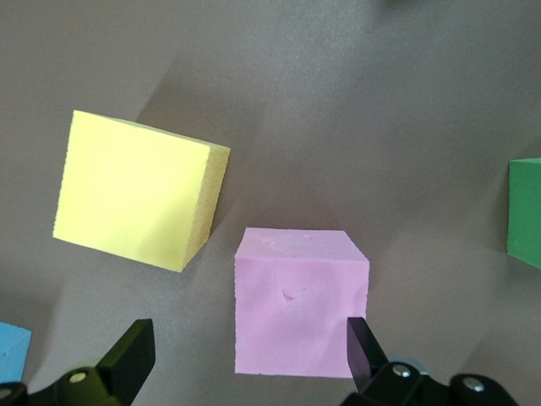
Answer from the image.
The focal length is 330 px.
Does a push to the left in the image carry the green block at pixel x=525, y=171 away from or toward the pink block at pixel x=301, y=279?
Toward
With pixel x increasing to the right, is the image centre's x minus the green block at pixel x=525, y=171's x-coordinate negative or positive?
Negative
